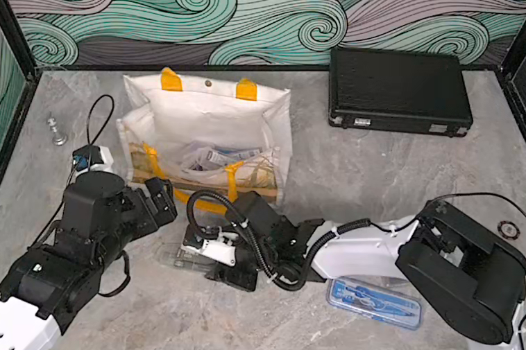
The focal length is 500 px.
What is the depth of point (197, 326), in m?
0.848
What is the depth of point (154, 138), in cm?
96.1
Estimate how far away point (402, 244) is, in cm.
53.8
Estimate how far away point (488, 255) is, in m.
0.524
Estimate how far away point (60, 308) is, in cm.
51.5
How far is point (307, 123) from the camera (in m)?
1.132
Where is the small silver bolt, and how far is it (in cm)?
(59, 141), 108.5 cm
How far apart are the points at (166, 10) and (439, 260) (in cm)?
85.1
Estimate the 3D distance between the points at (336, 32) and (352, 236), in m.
0.690
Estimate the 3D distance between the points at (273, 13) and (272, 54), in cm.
12.8
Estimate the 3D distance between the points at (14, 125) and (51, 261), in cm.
73.6
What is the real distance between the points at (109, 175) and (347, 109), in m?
0.605
